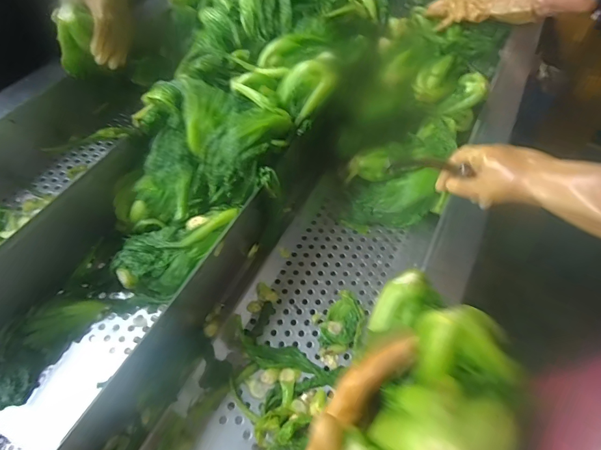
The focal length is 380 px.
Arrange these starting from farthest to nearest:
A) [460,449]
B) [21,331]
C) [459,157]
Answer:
1. [21,331]
2. [459,157]
3. [460,449]

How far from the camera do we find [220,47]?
753mm

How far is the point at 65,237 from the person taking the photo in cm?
62.6

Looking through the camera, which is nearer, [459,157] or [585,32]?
[459,157]

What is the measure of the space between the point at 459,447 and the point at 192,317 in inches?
18.77

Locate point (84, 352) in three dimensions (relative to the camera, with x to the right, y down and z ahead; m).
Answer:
(-0.331, 0.195, 0.579)

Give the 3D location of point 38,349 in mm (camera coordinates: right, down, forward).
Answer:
(-392, 186, 566)

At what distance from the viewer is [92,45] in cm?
71.2

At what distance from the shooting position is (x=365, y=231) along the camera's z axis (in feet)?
2.337

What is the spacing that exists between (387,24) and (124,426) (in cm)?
92.2

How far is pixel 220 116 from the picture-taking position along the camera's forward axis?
68.7 cm

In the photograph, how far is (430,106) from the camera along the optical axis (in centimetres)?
78.6

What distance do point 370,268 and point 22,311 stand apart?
552 mm

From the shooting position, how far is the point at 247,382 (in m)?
0.541

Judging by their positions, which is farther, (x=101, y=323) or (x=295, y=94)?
(x=295, y=94)

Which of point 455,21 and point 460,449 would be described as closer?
point 460,449

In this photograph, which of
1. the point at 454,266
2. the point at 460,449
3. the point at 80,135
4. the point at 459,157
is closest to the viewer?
the point at 460,449

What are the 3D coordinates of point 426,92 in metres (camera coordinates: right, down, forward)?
(0.259, -0.272, 0.779)

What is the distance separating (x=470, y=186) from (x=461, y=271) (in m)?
0.248

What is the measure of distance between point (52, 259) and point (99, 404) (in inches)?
10.37

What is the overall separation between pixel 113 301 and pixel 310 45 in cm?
58.3

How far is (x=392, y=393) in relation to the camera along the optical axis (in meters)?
0.242

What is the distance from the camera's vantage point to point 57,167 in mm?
783
